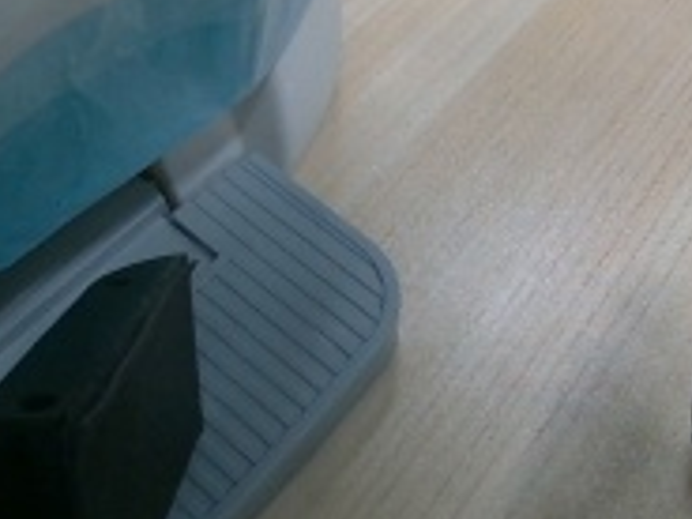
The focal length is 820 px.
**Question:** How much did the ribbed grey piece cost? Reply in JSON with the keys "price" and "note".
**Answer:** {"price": null, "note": "The price can't be told from the photo."}

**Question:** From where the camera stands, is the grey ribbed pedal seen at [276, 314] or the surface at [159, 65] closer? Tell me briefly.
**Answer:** Should be the surface at [159, 65].

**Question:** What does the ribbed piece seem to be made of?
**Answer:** It seems to be made of plastic.

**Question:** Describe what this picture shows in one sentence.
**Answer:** A blurry close-up shows a grey ribbed platform with a rounded corner at the base of a pale object with a blue section, on a light wood-grain surface, with a black gripper part at the lower left.

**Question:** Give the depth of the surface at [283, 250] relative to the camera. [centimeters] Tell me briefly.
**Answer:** Approximately 12.3cm.

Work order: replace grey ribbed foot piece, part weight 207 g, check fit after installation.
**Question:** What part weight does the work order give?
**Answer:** The work order gives a part weight of 207 g.

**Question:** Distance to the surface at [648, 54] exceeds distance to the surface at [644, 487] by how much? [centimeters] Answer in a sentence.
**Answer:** My estimate is 4.6cm.

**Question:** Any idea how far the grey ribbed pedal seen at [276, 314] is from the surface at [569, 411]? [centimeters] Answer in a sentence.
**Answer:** My estimate is 4.5cm.

